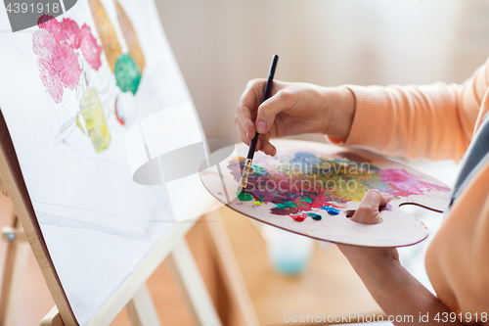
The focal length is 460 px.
The distance from the camera to the artist's palette at [324, 191] is 60.3cm.
Comparing the paintbrush at [256, 133] with the artist's palette at [324, 191] by longest dimension, the larger is the artist's palette.
Along the camera's viewing axis, the paintbrush at [256, 133] is 64.2cm out.
